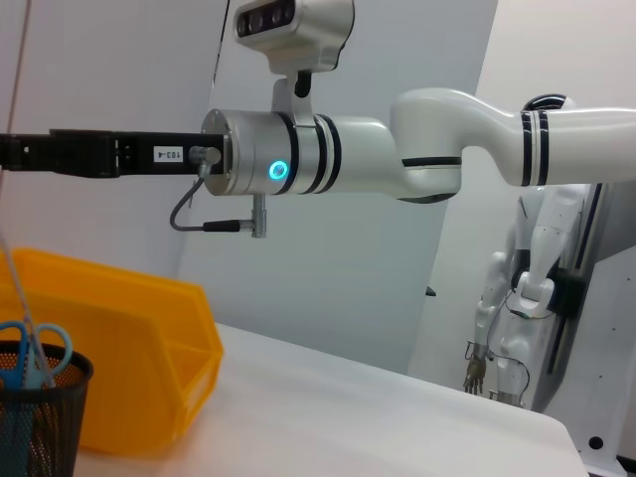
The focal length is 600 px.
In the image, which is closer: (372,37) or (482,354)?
(372,37)

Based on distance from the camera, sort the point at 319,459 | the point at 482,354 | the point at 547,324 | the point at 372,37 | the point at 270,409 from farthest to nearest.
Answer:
the point at 482,354 → the point at 547,324 → the point at 372,37 → the point at 270,409 → the point at 319,459

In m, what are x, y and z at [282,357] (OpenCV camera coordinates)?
(-0.039, 0.158, 0.818)

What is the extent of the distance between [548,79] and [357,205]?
72.60 inches

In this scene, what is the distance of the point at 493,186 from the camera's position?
2.544 meters

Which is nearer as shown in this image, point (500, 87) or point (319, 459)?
point (319, 459)

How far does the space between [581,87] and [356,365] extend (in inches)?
80.34

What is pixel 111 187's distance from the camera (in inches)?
28.42

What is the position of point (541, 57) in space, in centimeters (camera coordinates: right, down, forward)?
(91.2, -73.2, 243.1)

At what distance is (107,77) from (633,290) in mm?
1737

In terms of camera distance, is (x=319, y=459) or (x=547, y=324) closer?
(x=319, y=459)

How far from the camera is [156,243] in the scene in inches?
34.28

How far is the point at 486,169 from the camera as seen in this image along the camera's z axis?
2.539 metres

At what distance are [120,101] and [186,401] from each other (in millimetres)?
382

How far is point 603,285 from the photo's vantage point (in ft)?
6.203

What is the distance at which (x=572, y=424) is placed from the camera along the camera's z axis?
1.938 metres

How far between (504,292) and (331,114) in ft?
5.219

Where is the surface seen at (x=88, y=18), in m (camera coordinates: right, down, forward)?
(-0.221, -0.221, 0.607)

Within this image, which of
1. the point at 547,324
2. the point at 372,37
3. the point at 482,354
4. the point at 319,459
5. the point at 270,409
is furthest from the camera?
the point at 482,354

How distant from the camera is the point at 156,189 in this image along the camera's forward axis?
830 millimetres

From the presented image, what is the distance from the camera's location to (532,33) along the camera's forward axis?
242.1 cm

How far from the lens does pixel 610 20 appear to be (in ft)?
7.831

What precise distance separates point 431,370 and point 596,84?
1347 millimetres
